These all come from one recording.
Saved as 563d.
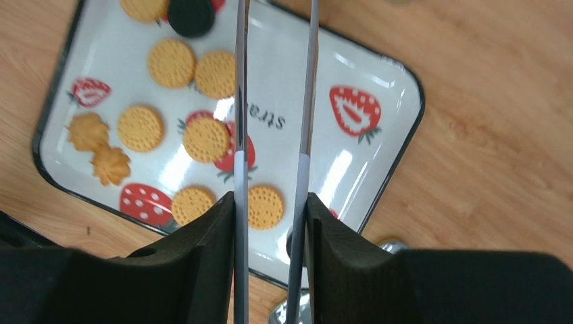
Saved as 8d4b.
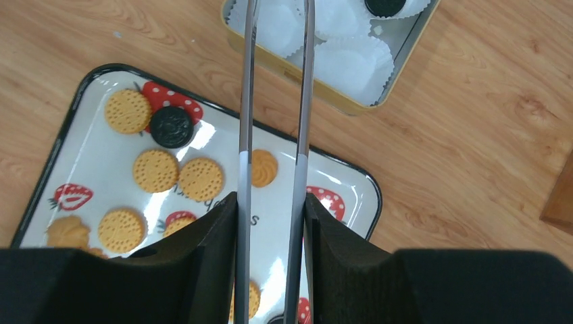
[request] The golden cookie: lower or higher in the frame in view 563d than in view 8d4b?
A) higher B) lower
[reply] A
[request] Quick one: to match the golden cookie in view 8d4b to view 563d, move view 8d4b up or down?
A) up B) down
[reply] A
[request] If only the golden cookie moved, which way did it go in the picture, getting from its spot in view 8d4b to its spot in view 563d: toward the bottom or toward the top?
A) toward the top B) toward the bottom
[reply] A
